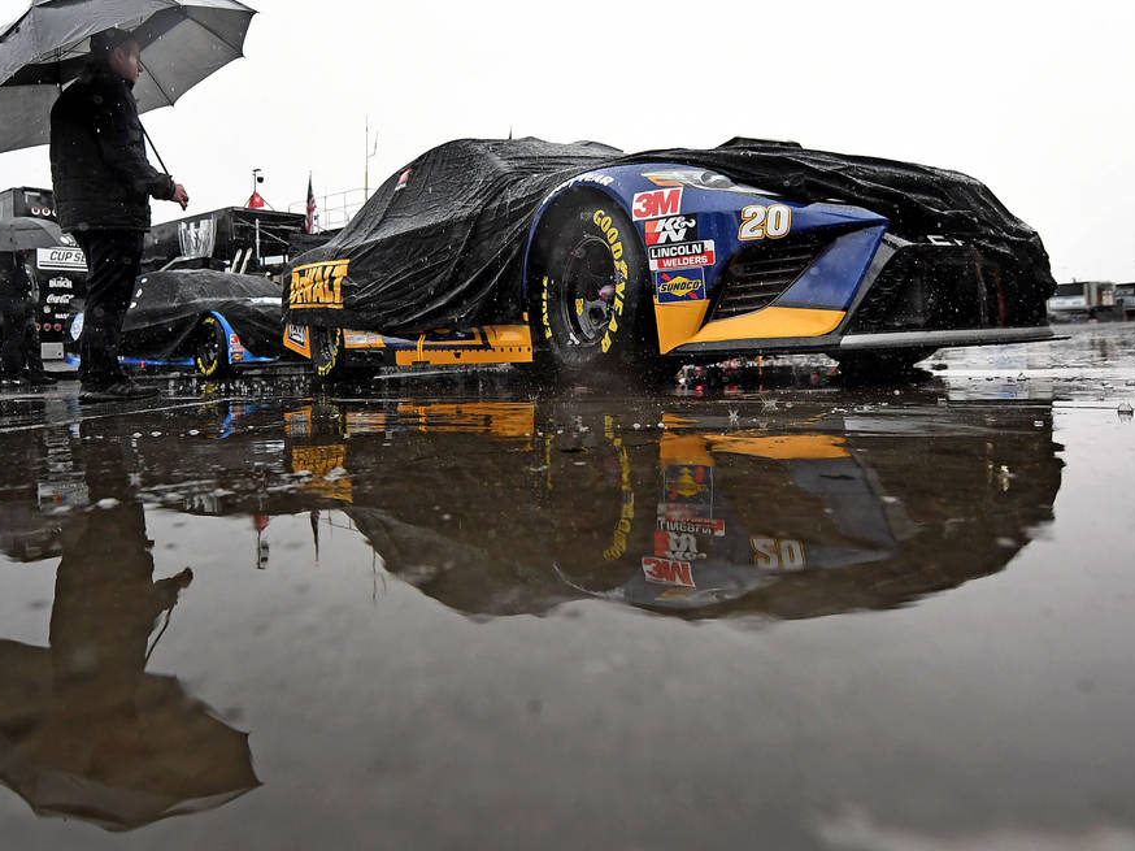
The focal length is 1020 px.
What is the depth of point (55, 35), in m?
4.60
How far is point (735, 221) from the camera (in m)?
4.06
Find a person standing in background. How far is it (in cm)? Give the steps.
Position in the image: (105, 200)
Edge pixels: (103, 31), (108, 400)
Size in pixels = √((108 - 103)² + (400 - 31)²) = 369 px
Real size ≈ 175.2 cm
Depth = focal length × real size / size in pixels = 1020 × 175.2 / 369 = 484.3 cm
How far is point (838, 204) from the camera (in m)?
3.96
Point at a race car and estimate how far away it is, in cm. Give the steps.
Position in the image: (665, 260)
Edge pixels: (288, 270), (1042, 254)
Size in pixels = √((1042 - 288)² + (270 - 254)²) = 754 px
Real size ≈ 323.6 cm
Depth = focal length × real size / size in pixels = 1020 × 323.6 / 754 = 437.8 cm
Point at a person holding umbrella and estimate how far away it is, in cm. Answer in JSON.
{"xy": [100, 118], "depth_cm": 480.8}
